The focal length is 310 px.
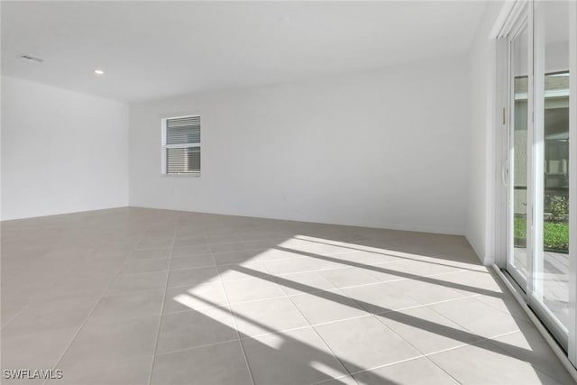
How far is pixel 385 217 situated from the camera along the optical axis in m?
4.91

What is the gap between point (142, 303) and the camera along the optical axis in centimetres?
209

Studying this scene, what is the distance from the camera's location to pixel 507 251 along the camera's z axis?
2752 mm

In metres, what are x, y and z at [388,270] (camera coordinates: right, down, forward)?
(0.91, 0.71, 2.81)

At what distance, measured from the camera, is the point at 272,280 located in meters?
2.54

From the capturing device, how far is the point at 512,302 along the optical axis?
2.08 m

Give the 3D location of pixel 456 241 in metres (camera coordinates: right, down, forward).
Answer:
(2.19, 0.63, 4.00)

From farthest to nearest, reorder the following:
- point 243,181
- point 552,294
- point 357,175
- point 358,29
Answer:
point 243,181, point 357,175, point 358,29, point 552,294

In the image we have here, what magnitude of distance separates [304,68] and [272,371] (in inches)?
179

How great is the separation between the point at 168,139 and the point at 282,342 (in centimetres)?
658

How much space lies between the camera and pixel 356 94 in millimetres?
5086

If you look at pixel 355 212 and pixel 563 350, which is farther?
pixel 355 212

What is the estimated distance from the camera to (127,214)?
636cm

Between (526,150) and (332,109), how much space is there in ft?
11.0

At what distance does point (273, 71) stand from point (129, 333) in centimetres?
446

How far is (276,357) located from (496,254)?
2.42 meters

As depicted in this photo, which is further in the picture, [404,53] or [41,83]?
[41,83]

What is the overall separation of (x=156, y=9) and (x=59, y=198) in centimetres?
496

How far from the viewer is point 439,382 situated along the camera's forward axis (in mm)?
1281

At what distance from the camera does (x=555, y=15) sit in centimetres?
174

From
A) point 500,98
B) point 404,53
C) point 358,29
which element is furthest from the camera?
point 404,53

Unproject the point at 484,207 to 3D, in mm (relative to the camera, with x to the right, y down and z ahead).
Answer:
(1896, 148, 2973)

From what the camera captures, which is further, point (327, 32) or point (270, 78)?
point (270, 78)
